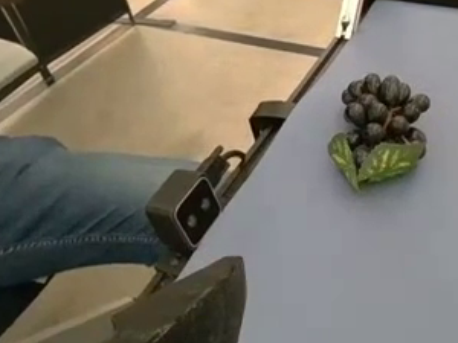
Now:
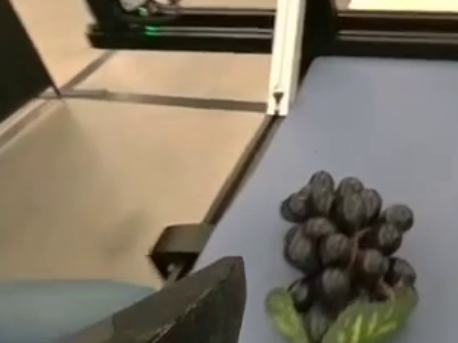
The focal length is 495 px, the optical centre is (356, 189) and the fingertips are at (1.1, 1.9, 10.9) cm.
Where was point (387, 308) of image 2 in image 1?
[405, 150]
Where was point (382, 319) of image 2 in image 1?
[401, 156]
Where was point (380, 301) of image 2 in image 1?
[401, 144]
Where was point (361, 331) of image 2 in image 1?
[387, 160]
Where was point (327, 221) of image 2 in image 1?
[374, 97]
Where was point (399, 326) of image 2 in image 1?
[412, 166]
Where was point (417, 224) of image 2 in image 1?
[432, 111]
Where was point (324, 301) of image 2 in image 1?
[367, 142]
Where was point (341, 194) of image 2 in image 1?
[385, 82]
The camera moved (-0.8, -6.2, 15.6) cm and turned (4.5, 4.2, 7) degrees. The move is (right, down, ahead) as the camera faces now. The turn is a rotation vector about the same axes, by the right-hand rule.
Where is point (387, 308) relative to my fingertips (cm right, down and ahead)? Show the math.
Match in image 1: (405, 150)
Lens distortion: small
Without the rotation = (405, 150) rotated by (-4.5, -4.2, -7) degrees = (366, 186)
Parallax in y = 186 - 308 = -122 px
Pixels from centre = 186 - 189 = -3 px
Depth = (focal length * move down - pixels from centre * move ahead) / parallax = (495 * (-6.2) - (-3) * 15.6) / (-122) = (-3069 - (-46.8)) / (-122) = -3022.2 / (-122) = 24.8 cm
Right of the camera = (x - centre x) * depth / focal length = (387 - 356) * 24.8 / 495 = 1.6 cm
Down from the camera = (y - centre y) * depth / focal length = (308 - 189) * 24.8 / 495 = 6.0 cm
Offset = (right, down, depth) - fingertips = (1.6, 6.0, 24.8) - (1.1, 1.9, 10.9) = (0.5, 4.1, 13.9) cm
Between the fingers? no
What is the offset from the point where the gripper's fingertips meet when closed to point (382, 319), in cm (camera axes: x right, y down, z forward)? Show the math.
Match in image 1: (401, 156)
Lens distortion: small
Without the rotation = (401, 156) rotated by (-4.5, -4.2, -7) degrees = (363, 192)
Parallax in y = 192 - 319 = -127 px
Pixels from centre = 192 - 189 = 3 px
Depth = (focal length * move down - pixels from centre * move ahead) / parallax = (495 * (-6.2) - 3 * 15.6) / (-127) = (-3069 - 46.8) / (-127) = -3115.8 / (-127) = 24.5 cm
Right of the camera = (x - centre x) * depth / focal length = (382 - 356) * 24.5 / 495 = 1.3 cm
Down from the camera = (y - centre y) * depth / focal length = (319 - 189) * 24.5 / 495 = 6.4 cm
Offset = (right, down, depth) - fingertips = (1.3, 6.4, 24.5) - (1.1, 1.9, 10.9) = (0.2, 4.5, 13.6) cm
Between the fingers? no
